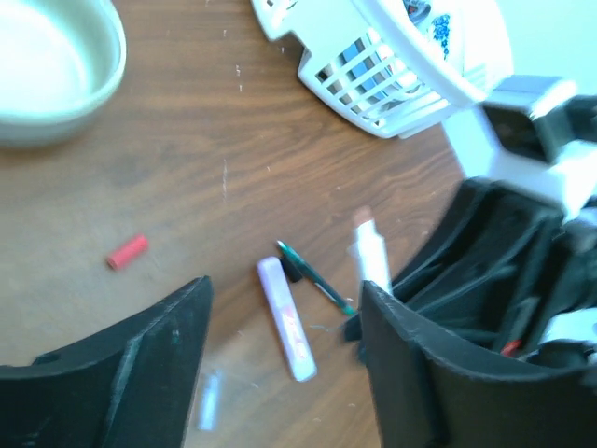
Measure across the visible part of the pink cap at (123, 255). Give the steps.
Actual span ≈ 3.1 cm
Opposite edges: (110, 265), (145, 239)
Span in pixels = sqrt((145 - 110)^2 + (265 - 239)^2) = 44 px
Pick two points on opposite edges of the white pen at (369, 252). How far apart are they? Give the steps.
Actual span ≈ 1.7 cm
Opposite edges: (354, 256), (386, 249)
Span in pixels = sqrt((386 - 354)^2 + (256 - 249)^2) = 33 px
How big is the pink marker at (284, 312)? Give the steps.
Actual span ≈ 12.0 cm
Opposite edges: (266, 257), (307, 379)
Span in pixels = sqrt((307 - 266)^2 + (379 - 257)^2) = 129 px
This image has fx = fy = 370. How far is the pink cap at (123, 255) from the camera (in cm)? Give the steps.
Distance from the camera = focal length * actual span / span in pixels = 370 * 3.1 / 44 = 26.1 cm
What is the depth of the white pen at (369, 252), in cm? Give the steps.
Distance from the camera = focal length * actual span / span in pixels = 370 * 1.7 / 33 = 19.1 cm
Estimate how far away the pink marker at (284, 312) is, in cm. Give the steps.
Distance from the camera = focal length * actual span / span in pixels = 370 * 12.0 / 129 = 34.4 cm
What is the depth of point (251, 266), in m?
0.349
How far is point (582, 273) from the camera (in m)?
0.203
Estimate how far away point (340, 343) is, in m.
0.393
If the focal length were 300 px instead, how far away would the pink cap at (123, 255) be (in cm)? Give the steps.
Distance from the camera = focal length * actual span / span in pixels = 300 * 3.1 / 44 = 21.1 cm
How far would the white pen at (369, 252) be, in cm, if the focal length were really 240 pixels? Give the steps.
Distance from the camera = focal length * actual span / span in pixels = 240 * 1.7 / 33 = 12.4 cm
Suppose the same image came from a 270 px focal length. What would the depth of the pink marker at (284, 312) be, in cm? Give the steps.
Distance from the camera = focal length * actual span / span in pixels = 270 * 12.0 / 129 = 25.1 cm
